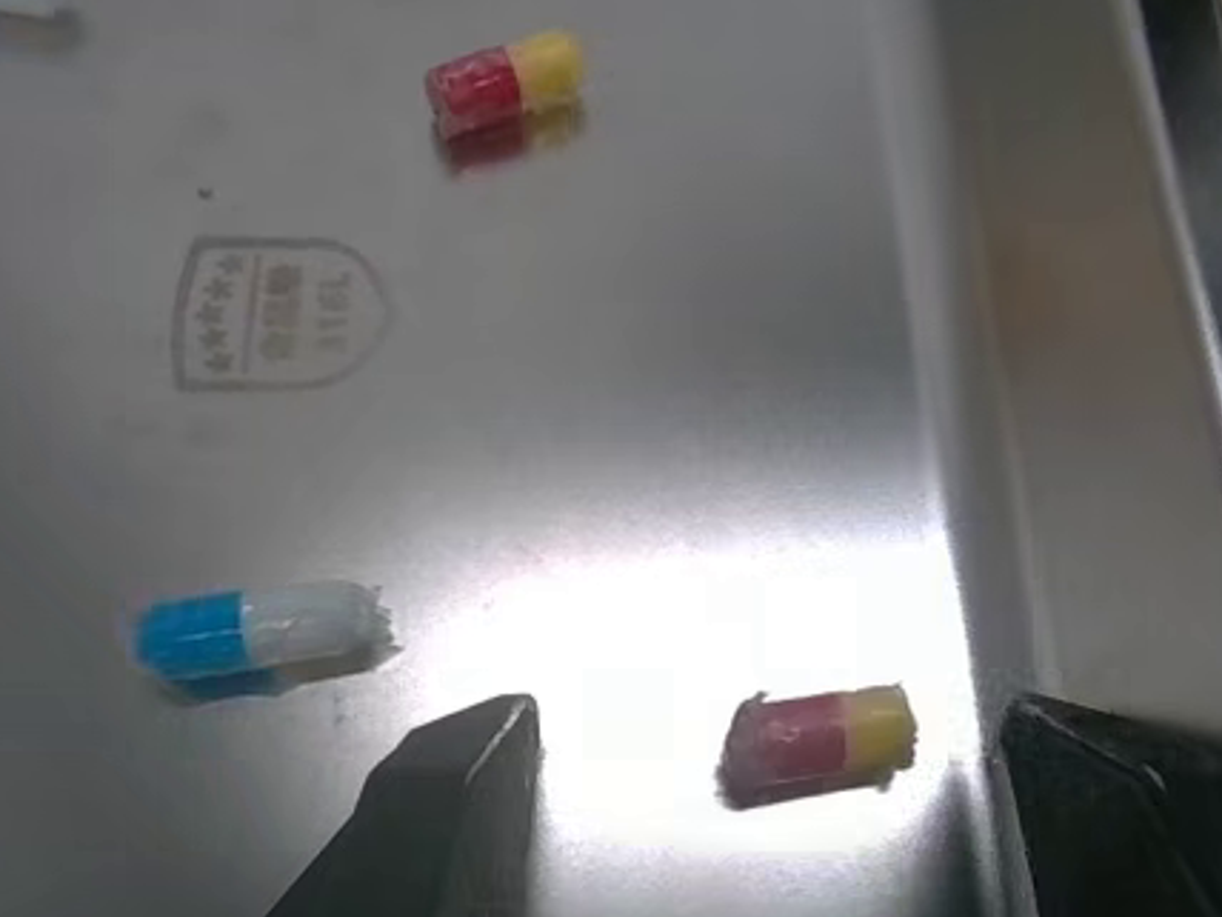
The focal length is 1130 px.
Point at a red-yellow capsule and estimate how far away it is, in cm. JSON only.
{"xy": [492, 87], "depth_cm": 12.4}
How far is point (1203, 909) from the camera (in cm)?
6.8
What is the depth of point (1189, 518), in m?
0.091
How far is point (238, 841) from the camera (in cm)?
10.1
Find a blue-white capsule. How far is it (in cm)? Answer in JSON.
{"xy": [246, 629], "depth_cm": 10.0}
